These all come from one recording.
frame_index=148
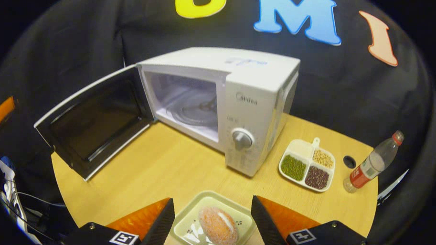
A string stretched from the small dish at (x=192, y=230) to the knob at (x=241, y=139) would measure 22 cm.
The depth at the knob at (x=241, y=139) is 26 cm.
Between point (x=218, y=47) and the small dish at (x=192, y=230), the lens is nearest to the small dish at (x=192, y=230).
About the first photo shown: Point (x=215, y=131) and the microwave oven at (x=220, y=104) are 15 cm apart.
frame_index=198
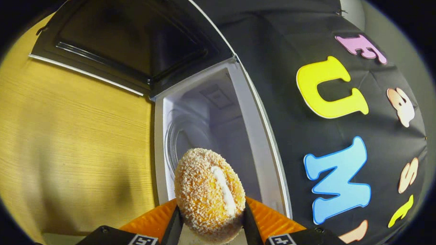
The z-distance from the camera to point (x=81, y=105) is 19 cm.
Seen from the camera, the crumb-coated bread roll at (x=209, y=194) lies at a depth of 10 cm.
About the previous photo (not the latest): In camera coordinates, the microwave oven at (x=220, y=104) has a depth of 28 cm.
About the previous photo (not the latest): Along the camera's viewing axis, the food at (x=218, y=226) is 20 cm out.
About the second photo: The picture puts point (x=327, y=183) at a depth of 43 cm.
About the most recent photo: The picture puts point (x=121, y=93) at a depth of 28 cm.
